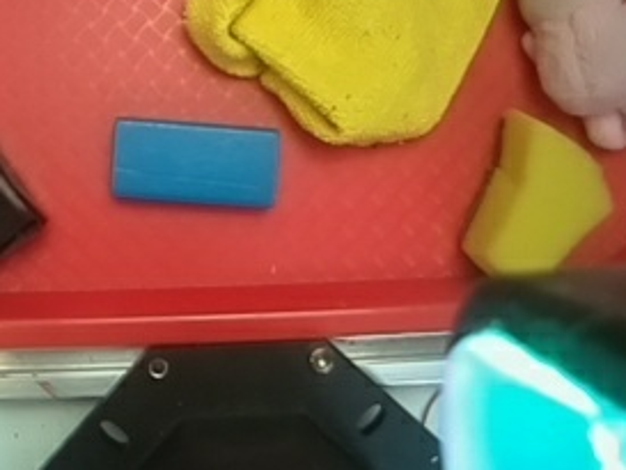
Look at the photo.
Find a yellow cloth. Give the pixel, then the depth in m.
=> (x=368, y=10), 0.286 meters
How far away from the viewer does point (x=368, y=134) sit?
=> Roughly 0.296 meters.
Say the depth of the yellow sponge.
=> Roughly 0.305 meters.
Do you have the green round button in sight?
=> No.
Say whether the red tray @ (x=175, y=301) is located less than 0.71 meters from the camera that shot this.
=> Yes.
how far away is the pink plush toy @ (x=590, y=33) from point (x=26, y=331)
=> Roughly 0.244 meters.
